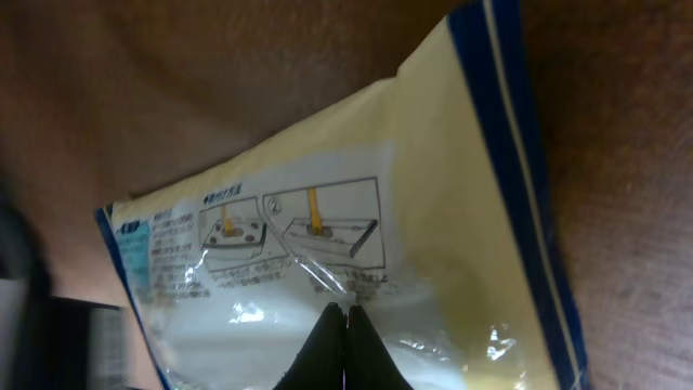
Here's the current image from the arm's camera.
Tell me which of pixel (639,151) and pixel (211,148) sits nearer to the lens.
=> pixel (639,151)
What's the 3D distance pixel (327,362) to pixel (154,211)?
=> 141 mm
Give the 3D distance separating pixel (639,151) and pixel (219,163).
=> 134 mm
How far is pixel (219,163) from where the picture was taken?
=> 145 mm
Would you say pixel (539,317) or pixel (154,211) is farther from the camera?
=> pixel (154,211)
